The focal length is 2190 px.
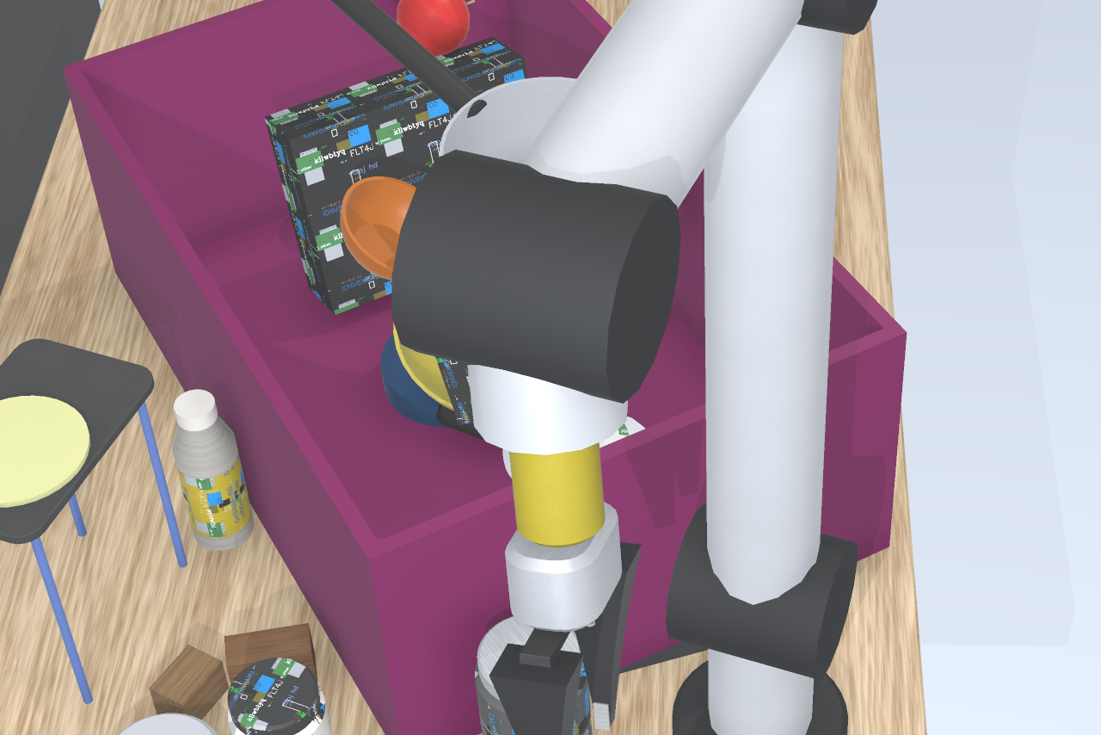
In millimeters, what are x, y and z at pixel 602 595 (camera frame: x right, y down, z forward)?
(24, 105, 1007)

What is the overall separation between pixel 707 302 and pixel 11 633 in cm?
67.3

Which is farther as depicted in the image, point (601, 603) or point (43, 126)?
point (43, 126)

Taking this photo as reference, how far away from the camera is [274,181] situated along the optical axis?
1911 mm

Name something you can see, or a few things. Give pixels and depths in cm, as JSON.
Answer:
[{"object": "block", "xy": [190, 684], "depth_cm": 153.5}]

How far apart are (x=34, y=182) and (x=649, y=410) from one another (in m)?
0.900

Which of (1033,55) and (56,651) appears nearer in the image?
(56,651)

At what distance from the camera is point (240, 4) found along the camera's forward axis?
2186 mm

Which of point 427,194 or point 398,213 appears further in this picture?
point 398,213

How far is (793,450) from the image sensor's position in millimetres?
1260

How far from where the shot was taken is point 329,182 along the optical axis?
5.806 ft

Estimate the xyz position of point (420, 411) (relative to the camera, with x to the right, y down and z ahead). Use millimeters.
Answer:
(-103, 35, 1737)

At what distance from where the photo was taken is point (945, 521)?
108.82 inches

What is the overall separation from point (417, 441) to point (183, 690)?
30.2 centimetres

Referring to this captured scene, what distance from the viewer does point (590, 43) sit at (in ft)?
5.815

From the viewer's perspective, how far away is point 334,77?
1873 mm

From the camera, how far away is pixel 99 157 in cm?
174.9

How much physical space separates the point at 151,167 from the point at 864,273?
60.8cm
